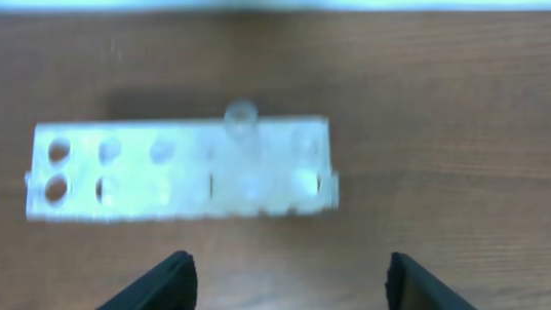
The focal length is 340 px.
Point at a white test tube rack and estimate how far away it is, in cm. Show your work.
Position in the image: (178, 171)
Opposite edges: (31, 169), (330, 158)
Apparent size = sqrt((330 - 31)**2 + (169 - 158)**2) = 299 px
Real size ~ 18.6 cm
Depth = focal length * real size / apparent size = 340 * 18.6 / 299 = 21.2 cm
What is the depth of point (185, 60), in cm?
31.5
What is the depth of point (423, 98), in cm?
31.8
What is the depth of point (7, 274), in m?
0.275
